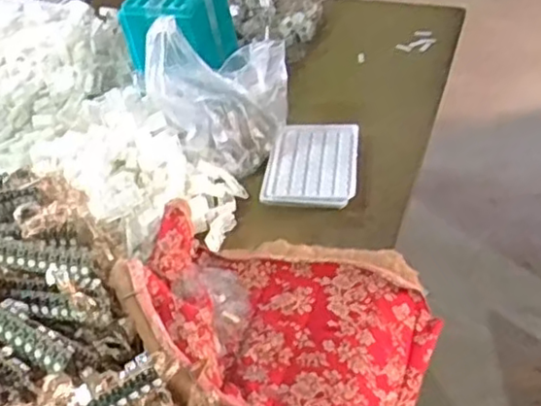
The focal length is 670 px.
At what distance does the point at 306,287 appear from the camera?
0.628 m

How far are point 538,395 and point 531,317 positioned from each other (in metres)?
0.231

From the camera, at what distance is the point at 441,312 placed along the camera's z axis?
1.467 meters

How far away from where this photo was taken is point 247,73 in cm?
73.4

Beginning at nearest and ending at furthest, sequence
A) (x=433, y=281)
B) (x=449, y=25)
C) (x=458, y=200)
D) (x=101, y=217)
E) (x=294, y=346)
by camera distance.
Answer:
(x=294, y=346) → (x=101, y=217) → (x=449, y=25) → (x=433, y=281) → (x=458, y=200)

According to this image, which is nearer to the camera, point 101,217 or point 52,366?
point 52,366

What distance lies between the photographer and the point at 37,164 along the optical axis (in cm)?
76.2

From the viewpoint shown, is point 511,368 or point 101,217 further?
point 511,368

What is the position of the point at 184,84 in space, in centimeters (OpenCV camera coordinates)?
(-8.9, -12.1, 69.2)

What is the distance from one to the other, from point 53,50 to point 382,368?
64.3 cm

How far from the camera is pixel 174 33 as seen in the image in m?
0.650

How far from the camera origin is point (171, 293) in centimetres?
58.0

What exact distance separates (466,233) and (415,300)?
1.070m

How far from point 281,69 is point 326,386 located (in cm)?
37.8

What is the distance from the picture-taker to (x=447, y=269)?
1.490 m

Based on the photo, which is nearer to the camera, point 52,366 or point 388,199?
point 52,366

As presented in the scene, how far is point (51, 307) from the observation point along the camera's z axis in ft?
1.853

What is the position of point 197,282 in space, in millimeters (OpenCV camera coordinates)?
(-67, 73, 611)

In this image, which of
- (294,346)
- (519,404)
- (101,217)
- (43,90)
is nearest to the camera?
(294,346)

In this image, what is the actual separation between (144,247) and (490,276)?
110.6cm

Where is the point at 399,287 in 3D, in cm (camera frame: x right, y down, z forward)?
(12.1, 7.9, 62.6)

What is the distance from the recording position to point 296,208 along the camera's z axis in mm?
714

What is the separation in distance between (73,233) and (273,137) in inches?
10.15
